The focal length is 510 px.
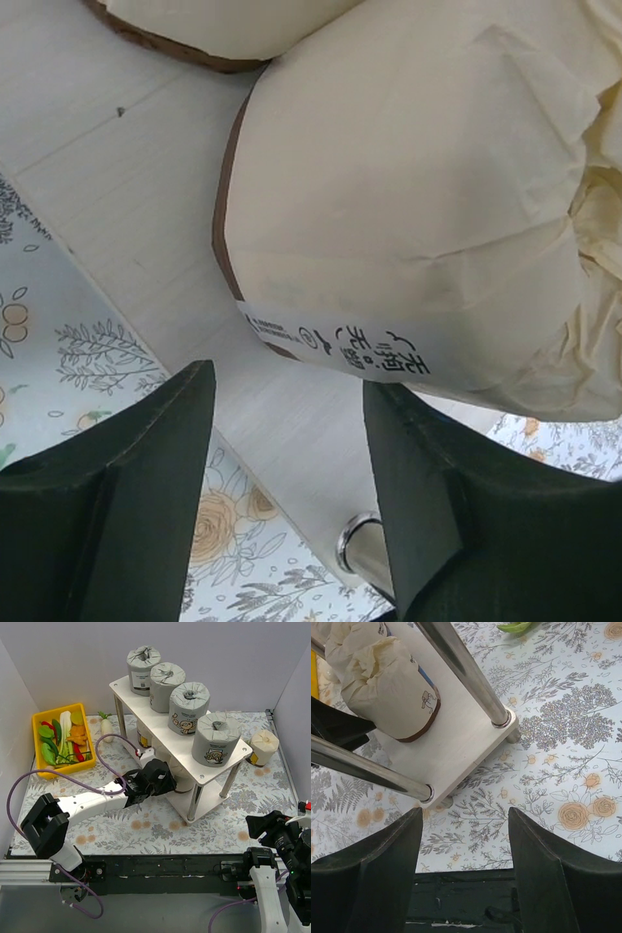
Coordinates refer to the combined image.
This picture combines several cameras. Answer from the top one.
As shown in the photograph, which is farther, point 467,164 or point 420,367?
point 420,367

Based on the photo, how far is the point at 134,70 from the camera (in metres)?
0.162

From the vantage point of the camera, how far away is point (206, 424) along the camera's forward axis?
13.8 cm

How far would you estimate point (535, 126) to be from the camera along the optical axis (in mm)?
91

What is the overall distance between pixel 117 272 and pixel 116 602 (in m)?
0.115

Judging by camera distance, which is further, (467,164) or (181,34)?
(181,34)

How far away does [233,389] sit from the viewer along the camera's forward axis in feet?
0.644

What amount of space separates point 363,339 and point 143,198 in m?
0.094

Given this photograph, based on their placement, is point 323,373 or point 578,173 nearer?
point 578,173

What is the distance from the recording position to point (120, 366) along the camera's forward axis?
23.5cm

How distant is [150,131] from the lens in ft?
0.550

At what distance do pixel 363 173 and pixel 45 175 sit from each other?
0.339 feet

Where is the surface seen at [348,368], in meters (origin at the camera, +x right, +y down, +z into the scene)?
(0.010, 0.016, 0.140)

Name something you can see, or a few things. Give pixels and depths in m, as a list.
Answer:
- printed label (334, 342): 0.134 m

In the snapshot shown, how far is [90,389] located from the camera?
0.228 metres

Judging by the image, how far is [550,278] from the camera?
0.330 feet

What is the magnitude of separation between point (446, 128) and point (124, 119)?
11.4 centimetres

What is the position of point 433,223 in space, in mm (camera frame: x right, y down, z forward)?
(23, -16, 96)
